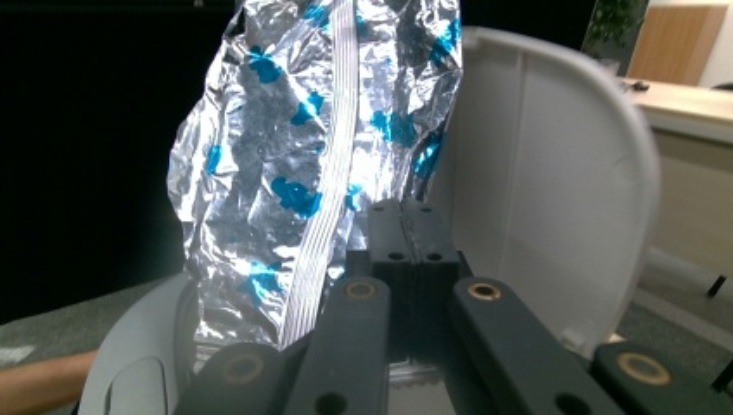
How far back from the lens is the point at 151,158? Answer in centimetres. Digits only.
108.6
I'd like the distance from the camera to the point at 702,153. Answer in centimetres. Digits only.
122.5
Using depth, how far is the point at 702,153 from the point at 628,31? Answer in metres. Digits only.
2.893
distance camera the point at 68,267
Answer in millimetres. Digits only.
1131
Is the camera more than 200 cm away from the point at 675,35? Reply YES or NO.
YES.
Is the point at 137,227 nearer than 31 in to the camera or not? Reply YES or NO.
NO.
